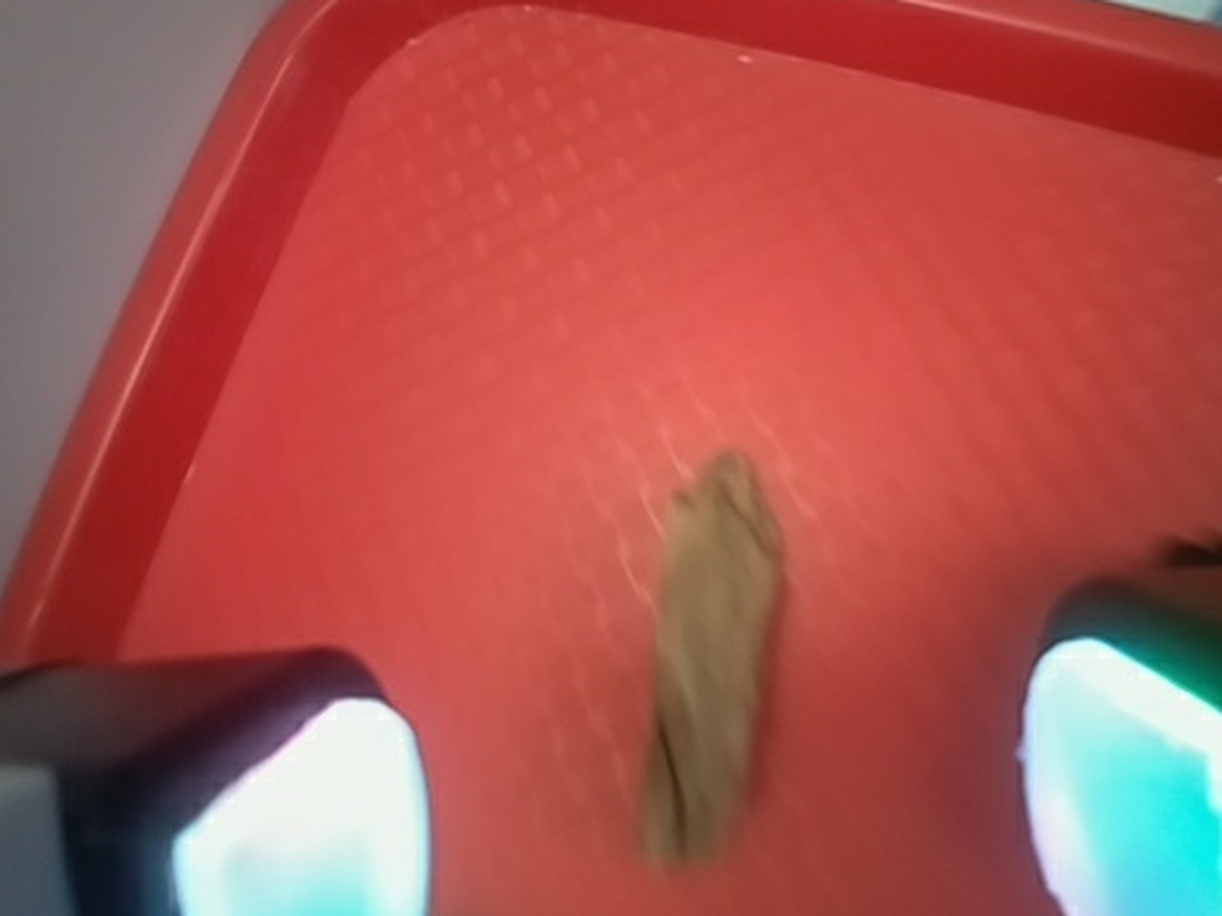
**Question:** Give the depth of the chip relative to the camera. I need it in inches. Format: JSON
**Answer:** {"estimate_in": 5.4}

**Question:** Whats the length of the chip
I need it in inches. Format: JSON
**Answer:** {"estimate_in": 2.7}

